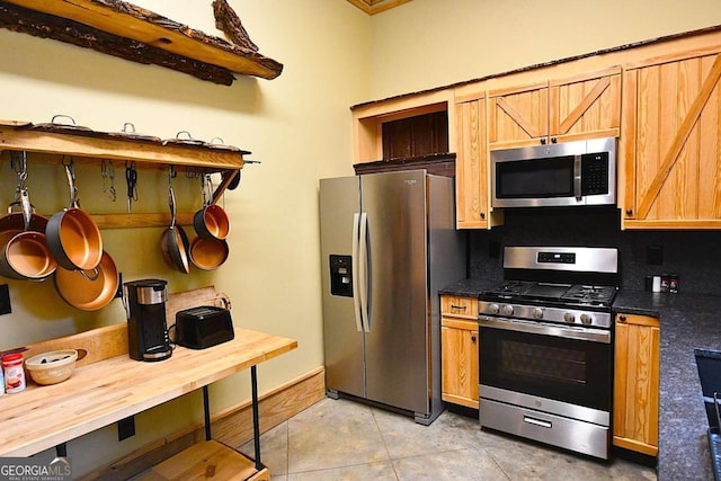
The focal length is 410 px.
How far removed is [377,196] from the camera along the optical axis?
2.80 metres

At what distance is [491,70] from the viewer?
10.3ft

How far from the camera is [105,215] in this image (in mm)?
1932

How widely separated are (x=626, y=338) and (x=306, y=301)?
6.70 ft

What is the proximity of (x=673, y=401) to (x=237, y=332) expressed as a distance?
189 centimetres

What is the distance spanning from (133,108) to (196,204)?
1.92 feet

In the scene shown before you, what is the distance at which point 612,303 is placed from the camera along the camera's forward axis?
2285mm

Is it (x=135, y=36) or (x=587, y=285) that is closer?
(x=135, y=36)

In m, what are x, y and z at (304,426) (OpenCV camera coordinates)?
(-0.38, 1.28, 2.79)

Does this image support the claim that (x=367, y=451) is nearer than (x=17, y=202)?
No

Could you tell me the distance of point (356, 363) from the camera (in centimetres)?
303

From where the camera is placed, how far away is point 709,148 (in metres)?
2.13

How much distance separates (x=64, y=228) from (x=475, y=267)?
263 cm

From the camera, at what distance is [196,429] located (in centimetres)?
233

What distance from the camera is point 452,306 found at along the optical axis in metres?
2.77

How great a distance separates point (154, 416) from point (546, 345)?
7.28ft

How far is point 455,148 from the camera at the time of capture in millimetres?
2885

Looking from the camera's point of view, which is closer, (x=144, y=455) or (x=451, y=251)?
(x=144, y=455)

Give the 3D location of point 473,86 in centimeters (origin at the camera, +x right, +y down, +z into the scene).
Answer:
(78, -107, 281)

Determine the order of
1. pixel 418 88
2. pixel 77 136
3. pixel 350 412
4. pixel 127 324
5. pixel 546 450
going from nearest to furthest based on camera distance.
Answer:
pixel 77 136, pixel 127 324, pixel 546 450, pixel 350 412, pixel 418 88

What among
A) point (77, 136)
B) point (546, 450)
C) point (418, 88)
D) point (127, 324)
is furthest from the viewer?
point (418, 88)

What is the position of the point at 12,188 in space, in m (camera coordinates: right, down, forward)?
(-1.45, -0.22, 1.70)

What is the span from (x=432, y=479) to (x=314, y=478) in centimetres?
64
